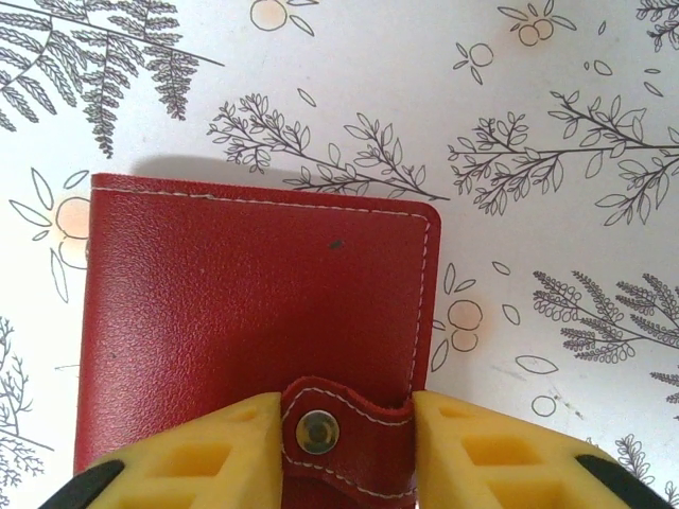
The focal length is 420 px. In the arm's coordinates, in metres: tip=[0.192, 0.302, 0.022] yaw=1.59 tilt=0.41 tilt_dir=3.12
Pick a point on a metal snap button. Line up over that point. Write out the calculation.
Metal snap button: pixel (316, 432)
Spot straight below the gripper: (347, 412)
Error right in the image: about -0.007 m
Error up in the image: about 0.000 m
Image right, in the arm's axes = (cos(yaw), sin(yaw)) = (cos(1.59), sin(1.59)) = (-0.019, 1.000)
Image up, in the arm's axes = (-sin(yaw), cos(yaw)) = (-1.000, -0.019)
Move = error right * image right + error up * image up = -0.007 * (-0.019, 1.000) + 0.000 * (-1.000, -0.019) = (0.000, -0.007) m
Goal = tip + move = (0.192, 0.302) + (0.000, -0.007) = (0.192, 0.295) m
Distance to move = sqrt(0.000^2 + (-0.007)^2) = 0.007 m
Lined up to begin with (within 0.02 m)? 0.007 < 0.02, so yes
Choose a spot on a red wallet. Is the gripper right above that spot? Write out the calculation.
Red wallet: pixel (229, 294)
Spot straight below the gripper: (347, 412)
Error right in the image: about -0.024 m
Error up in the image: about 0.027 m
Image right, in the arm's axes = (cos(yaw), sin(yaw)) = (cos(1.59), sin(1.59)) = (-0.019, 1.000)
Image up, in the arm's axes = (-sin(yaw), cos(yaw)) = (-1.000, -0.019)
Move = error right * image right + error up * image up = -0.024 * (-0.019, 1.000) + 0.027 * (-1.000, -0.019) = (-0.027, -0.025) m
Goal = tip + move = (0.192, 0.302) + (-0.027, -0.025) = (0.165, 0.277) m
Distance to move = sqrt((-0.027)^2 + (-0.025)^2) = 0.037 m
Lined up (within 0.02 m)? 0.037 >= 0.02, so no
